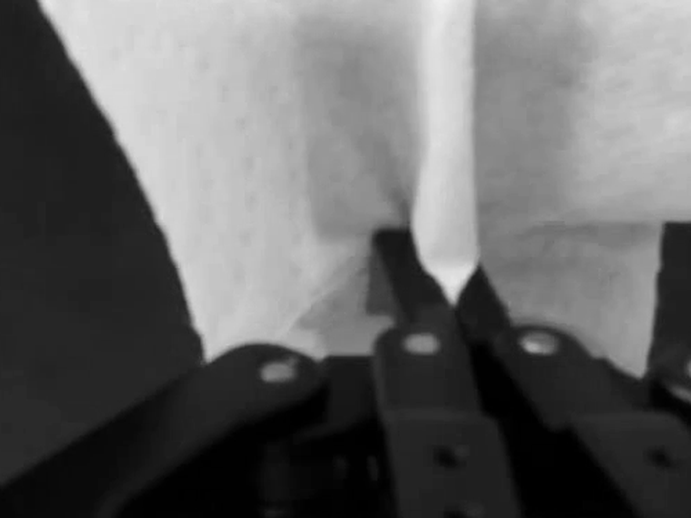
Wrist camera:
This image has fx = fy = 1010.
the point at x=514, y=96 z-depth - 150 mm
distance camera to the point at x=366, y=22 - 144 mm
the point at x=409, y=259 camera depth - 156 mm
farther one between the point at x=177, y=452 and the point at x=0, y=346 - the point at x=0, y=346
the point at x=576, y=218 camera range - 163 mm
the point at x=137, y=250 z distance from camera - 171 mm
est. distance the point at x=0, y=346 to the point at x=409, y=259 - 78 mm
